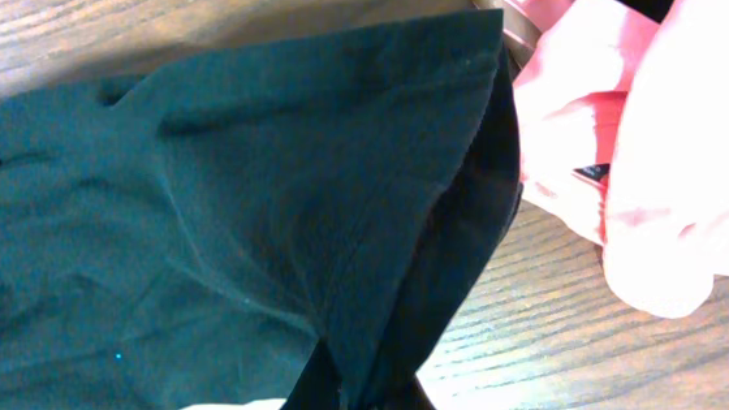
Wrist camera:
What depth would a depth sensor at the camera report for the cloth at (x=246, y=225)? About 18.8 cm.
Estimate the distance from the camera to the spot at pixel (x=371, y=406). The depth is 6.3 cm.
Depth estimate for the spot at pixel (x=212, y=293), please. I'd say 20.6 cm.
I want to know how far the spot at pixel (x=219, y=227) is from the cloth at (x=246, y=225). Straight line: 1.4 cm.
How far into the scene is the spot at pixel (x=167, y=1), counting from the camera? About 20.2 cm from the camera.
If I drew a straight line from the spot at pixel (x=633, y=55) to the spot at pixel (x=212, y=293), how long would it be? roughly 20.0 cm
